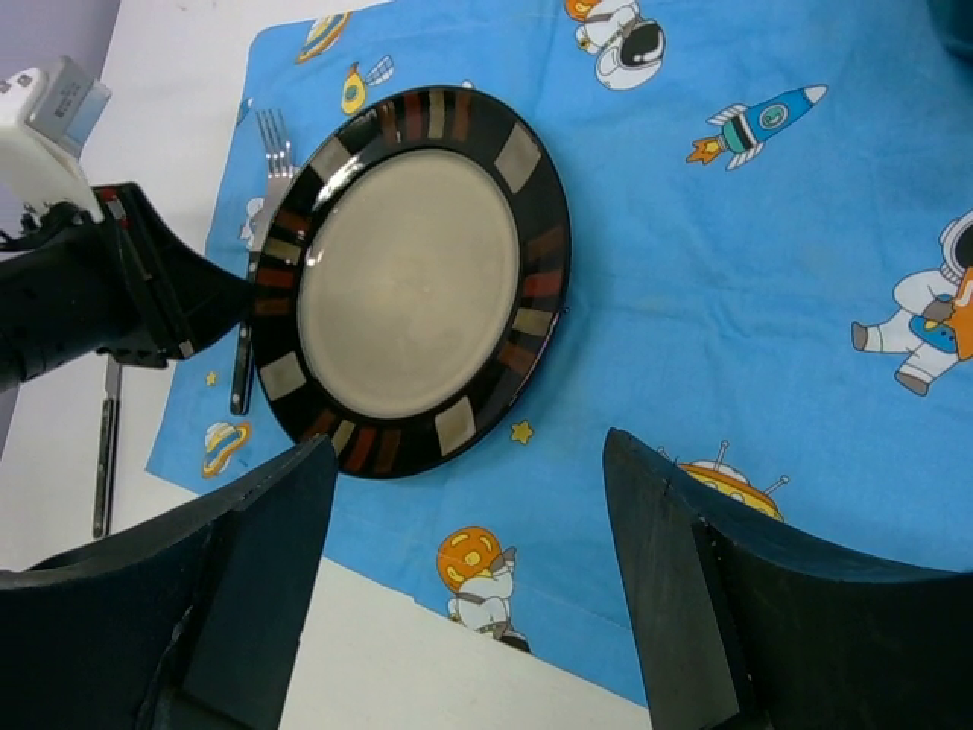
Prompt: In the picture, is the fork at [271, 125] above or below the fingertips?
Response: The fork at [271, 125] appears above the fingertips in the picture.

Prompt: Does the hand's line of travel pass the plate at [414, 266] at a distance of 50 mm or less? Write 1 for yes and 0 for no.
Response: 0

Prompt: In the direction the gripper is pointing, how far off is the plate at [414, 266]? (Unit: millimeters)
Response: About 188 mm.

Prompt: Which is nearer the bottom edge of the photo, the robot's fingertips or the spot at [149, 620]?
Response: The spot at [149, 620] is closer to the bottom edge than the robot's fingertips.

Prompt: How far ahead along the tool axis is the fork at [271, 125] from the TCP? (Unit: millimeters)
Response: 353 mm ahead.

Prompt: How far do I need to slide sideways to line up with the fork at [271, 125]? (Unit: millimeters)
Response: It comes to 159 mm to the left.

